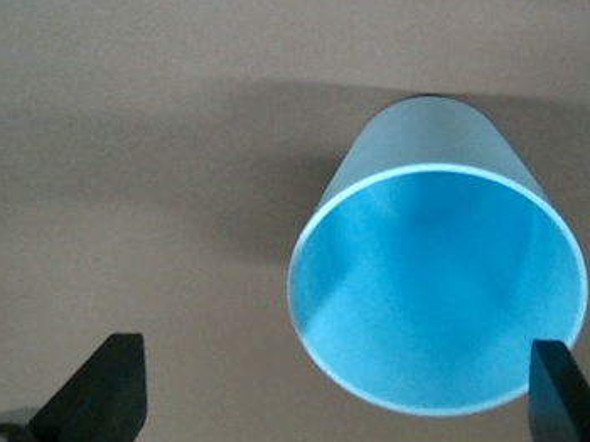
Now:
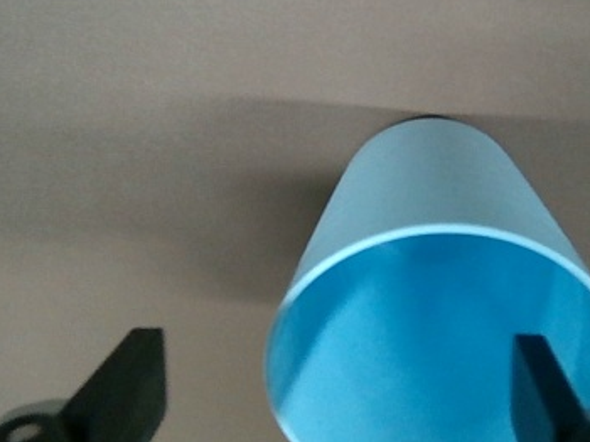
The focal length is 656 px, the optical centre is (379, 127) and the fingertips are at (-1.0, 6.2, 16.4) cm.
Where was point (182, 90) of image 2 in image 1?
[214, 74]
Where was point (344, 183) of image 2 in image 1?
[353, 148]
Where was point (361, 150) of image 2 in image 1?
[368, 125]
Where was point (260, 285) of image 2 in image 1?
[280, 250]
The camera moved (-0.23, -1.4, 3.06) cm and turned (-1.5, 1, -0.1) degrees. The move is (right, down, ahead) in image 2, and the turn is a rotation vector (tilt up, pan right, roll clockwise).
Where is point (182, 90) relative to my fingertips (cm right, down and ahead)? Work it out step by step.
Match in image 1: (214, 74)
Lens distortion: small
With the camera's turn undone = (214, 74) rotated by (1.5, -1, 0.1) degrees = (201, 56)
Parallax in y = 56 - 90 = -34 px
Pixels from centre = 56 - 127 = -71 px
Depth = (focal length * move down - pixels from centre * move ahead) / parallax = (656 * (-1.4) - (-71) * 3.06) / (-34) = (-918.4 - (-217.26)) / (-34) = -701.14 / (-34) = 20.6 cm
Right of the camera = (x - centre x) * depth / focal length = (182 - 379) * 20.6 / 656 = -6.2 cm
Down from the camera = (y - centre y) * depth / focal length = (90 - 127) * 20.6 / 656 = -1.2 cm
From the fingertips = (right, down, depth) - fingertips = (-6.2, -1.2, 20.6) - (-1.0, 6.2, 16.4) = (-5.2, -7.4, 4.2) cm
If I closed now, would that point be between the fingertips? no
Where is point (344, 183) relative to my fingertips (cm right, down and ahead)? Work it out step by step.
Match in image 1: (353, 148)
Lens distortion: small
With the camera's turn undone = (353, 148) rotated by (1.5, -1, 0.1) degrees = (342, 131)
Parallax in y = 131 - 183 = -52 px
Pixels from centre = 131 - 127 = 4 px
Depth = (focal length * move down - pixels from centre * move ahead) / parallax = (656 * (-1.4) - 4 * 3.06) / (-52) = (-918.4 - 12.24) / (-52) = -930.64 / (-52) = 17.9 cm
Right of the camera = (x - centre x) * depth / focal length = (344 - 379) * 17.9 / 656 = -1.0 cm
Down from the camera = (y - centre y) * depth / focal length = (183 - 127) * 17.9 / 656 = 1.5 cm
From the fingertips = (right, down, depth) - fingertips = (-1.0, 1.5, 17.9) - (-1.0, 6.2, 16.4) = (0.0, -4.7, 1.5) cm
If I closed now, would that point be between the fingertips? no
